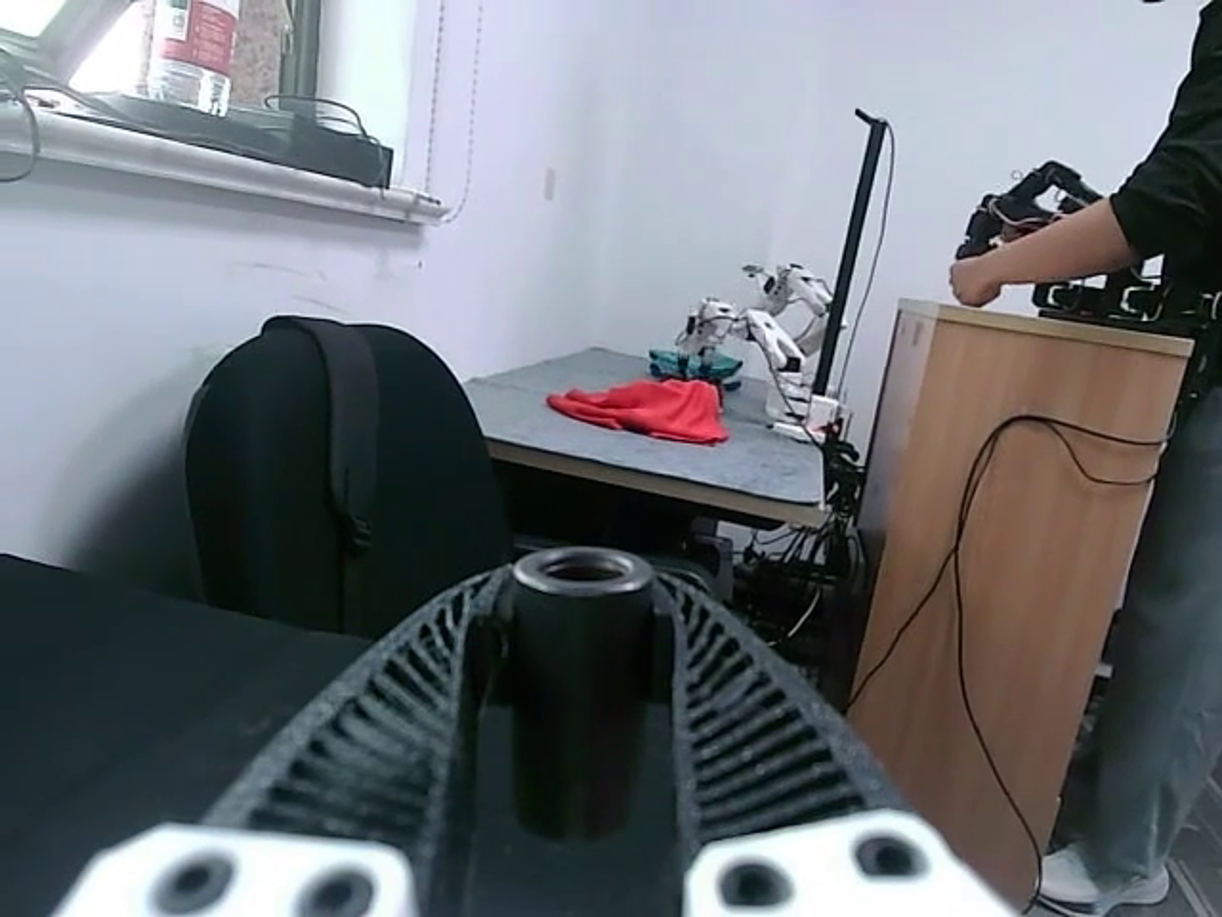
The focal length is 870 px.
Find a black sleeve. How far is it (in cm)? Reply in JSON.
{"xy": [577, 669], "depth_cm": 12.1}
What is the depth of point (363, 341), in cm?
75.8
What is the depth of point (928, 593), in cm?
103.2
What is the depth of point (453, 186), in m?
1.187
